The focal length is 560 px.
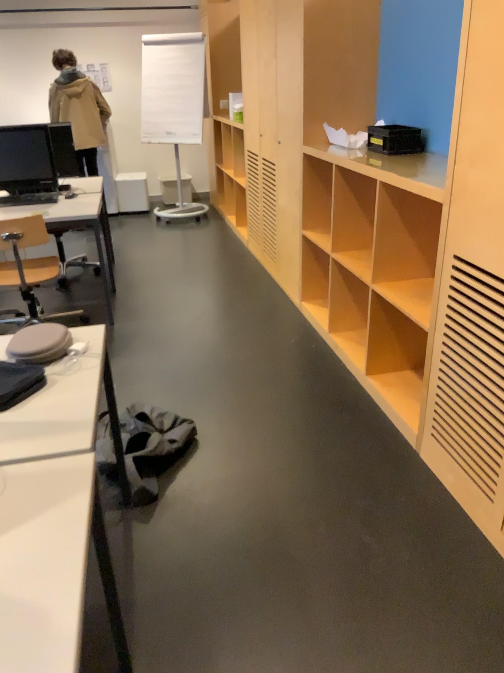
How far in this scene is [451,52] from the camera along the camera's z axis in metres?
2.52

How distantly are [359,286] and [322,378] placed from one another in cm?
53

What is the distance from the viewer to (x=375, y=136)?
2902 mm

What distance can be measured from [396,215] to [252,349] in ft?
3.74

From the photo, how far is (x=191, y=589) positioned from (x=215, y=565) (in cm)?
11

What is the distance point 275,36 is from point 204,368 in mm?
2239

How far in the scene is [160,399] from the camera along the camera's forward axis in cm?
278

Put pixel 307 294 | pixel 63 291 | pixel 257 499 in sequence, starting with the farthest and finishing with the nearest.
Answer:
pixel 63 291 > pixel 307 294 > pixel 257 499

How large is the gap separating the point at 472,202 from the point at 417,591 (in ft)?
4.03

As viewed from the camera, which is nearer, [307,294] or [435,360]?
[435,360]

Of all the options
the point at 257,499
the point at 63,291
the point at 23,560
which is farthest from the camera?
the point at 63,291

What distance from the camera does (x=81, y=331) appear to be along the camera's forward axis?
5.81ft

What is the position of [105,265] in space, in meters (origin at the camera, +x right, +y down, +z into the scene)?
(-0.91, -0.40, 3.52)

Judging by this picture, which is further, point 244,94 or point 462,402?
point 244,94

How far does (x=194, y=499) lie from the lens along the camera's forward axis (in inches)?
84.1

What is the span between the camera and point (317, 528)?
1.97m

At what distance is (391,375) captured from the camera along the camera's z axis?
2.76 meters

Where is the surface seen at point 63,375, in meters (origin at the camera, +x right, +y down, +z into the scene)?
(-0.52, 0.13, 1.55)

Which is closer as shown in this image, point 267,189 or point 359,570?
point 359,570

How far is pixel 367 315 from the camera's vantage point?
2.73 m

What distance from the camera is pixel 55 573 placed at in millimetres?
921

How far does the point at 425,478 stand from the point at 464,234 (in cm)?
96

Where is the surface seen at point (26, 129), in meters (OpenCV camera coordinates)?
(-1.51, -1.34, 3.77)
